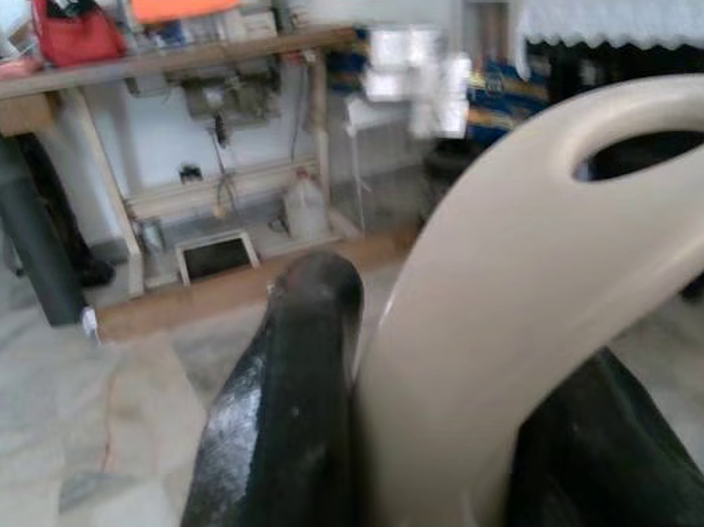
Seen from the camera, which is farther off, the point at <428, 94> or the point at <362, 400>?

the point at <428, 94>

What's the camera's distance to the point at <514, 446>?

6.1 centimetres

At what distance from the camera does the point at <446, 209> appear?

6.6 centimetres

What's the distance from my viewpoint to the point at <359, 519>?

6.2 centimetres

